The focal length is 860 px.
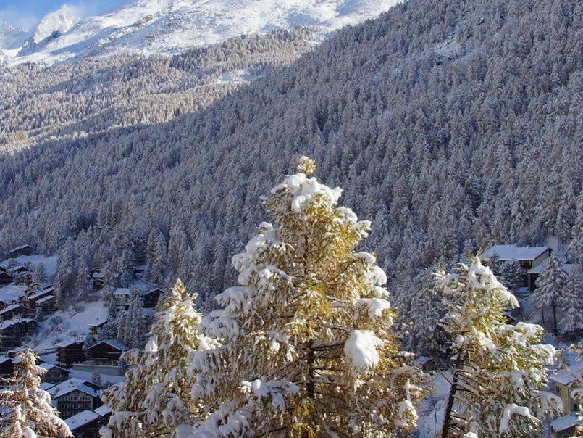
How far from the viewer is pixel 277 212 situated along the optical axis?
10.1 meters

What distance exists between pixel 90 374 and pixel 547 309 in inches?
1462

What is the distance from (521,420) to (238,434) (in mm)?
3551

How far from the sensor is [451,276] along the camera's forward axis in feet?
38.0

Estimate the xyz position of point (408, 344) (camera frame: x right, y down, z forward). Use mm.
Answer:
(7798, 8221, 58207)

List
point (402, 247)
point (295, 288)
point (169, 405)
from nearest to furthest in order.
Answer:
point (295, 288)
point (169, 405)
point (402, 247)

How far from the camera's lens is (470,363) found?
36.9ft

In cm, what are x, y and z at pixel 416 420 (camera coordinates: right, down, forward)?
(152, 240, 1070)

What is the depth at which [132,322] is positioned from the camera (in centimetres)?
7778

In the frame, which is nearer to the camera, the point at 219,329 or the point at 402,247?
the point at 219,329

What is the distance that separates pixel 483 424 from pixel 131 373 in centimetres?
576

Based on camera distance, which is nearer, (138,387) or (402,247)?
(138,387)

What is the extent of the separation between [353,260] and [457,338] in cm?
206

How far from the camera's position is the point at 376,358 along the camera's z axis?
30.3ft

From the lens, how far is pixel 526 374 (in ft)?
35.7

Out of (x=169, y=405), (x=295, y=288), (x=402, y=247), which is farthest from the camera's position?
(x=402, y=247)

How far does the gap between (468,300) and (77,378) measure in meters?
62.7

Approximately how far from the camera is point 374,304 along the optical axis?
31.9 feet

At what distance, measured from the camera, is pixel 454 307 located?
446 inches

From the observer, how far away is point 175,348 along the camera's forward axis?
43.4 ft

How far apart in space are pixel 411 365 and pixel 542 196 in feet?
239

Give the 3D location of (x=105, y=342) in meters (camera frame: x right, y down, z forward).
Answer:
(-16.19, 10.60, 76.10)

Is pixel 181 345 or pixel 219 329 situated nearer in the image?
pixel 219 329
